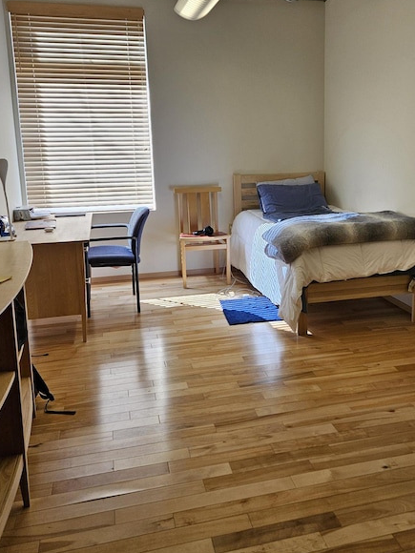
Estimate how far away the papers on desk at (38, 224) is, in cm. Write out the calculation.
Endpoints: (24, 226), (56, 222)
True size ≈ 24.4 cm
Size in the image = √((56 - 24)² + (226 - 222)²) = 32 px
Focal length ≈ 520 px
Distance from the camera = focal length × true size / size in the image = 520 × 24.4 / 32 = 396.5 cm
